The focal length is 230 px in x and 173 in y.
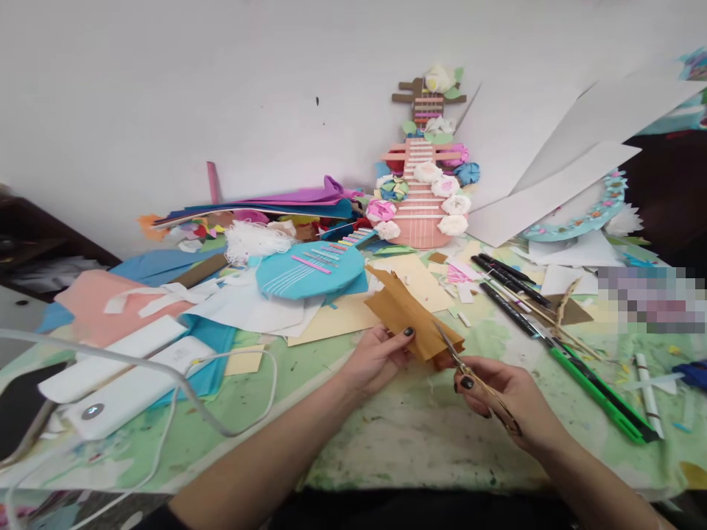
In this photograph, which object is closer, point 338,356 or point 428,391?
point 428,391

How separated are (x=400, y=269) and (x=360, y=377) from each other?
30.7 centimetres

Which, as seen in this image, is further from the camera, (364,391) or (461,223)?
(461,223)

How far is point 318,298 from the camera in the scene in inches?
18.54

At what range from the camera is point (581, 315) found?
0.346 metres

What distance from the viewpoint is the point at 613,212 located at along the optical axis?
0.375 metres

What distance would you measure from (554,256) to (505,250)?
0.105m

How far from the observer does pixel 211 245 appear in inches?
28.05

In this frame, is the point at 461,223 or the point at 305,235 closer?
the point at 461,223

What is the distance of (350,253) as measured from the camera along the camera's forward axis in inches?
20.27

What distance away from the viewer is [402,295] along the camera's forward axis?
30.4cm

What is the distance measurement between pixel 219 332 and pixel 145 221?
0.574 m

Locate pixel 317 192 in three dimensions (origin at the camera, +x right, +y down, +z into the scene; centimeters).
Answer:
(-9.1, -25.5, 64.3)

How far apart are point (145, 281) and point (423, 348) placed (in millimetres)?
674

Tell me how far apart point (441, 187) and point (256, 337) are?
55.7 centimetres

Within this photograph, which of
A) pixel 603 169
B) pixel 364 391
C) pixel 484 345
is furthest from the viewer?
pixel 603 169

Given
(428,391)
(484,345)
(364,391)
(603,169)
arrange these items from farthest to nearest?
(603,169) > (484,345) > (428,391) > (364,391)

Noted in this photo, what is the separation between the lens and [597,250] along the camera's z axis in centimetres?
44.8

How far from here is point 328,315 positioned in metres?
0.436

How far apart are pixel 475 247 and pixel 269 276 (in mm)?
482

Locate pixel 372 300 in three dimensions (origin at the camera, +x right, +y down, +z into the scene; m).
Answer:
(0.028, 0.066, 0.326)

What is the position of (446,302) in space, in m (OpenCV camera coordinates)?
(0.177, 0.095, 0.415)

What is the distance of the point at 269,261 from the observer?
0.553 m
